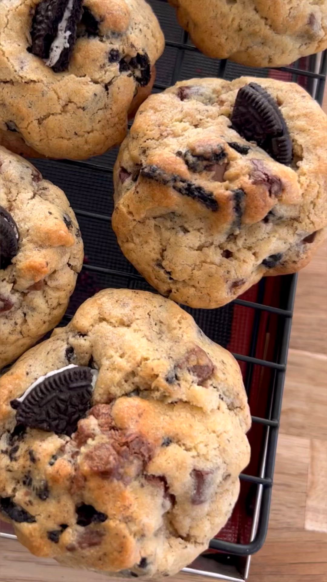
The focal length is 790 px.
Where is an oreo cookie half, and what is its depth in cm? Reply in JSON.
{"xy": [57, 400], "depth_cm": 30.5}
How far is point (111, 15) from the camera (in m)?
0.334
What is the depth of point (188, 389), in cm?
31.4
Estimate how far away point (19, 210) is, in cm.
32.9
